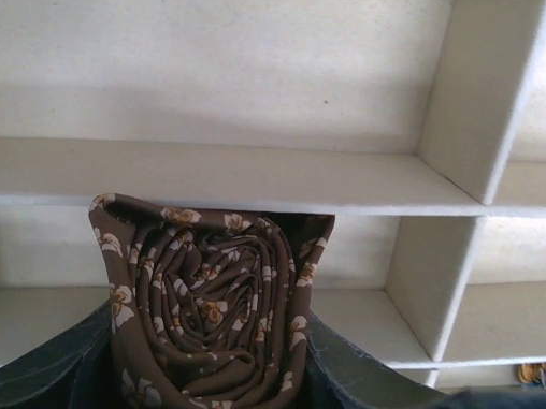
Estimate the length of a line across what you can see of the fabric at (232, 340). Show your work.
Physical size ≈ 3.8 cm
Endpoints: (112, 329), (305, 348)
Size in pixels = √((305 − 112)² + (348 − 329)²) = 194 px
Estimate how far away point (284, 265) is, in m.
0.108
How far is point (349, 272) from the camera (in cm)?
18.9
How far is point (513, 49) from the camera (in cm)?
12.0
